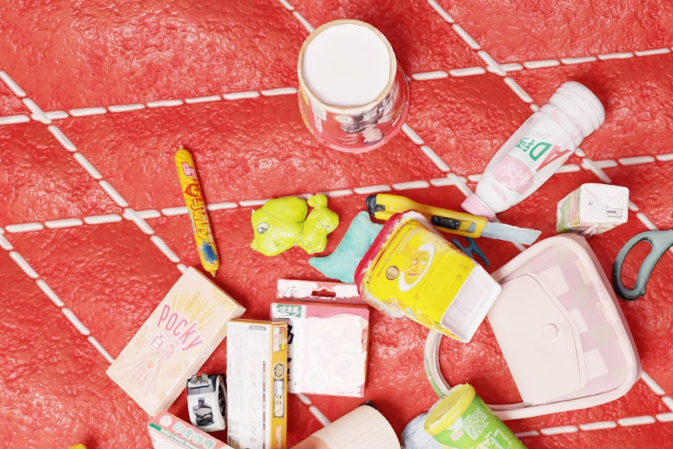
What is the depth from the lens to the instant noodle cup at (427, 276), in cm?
81.6
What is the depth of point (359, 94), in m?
0.801
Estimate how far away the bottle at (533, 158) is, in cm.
87.6
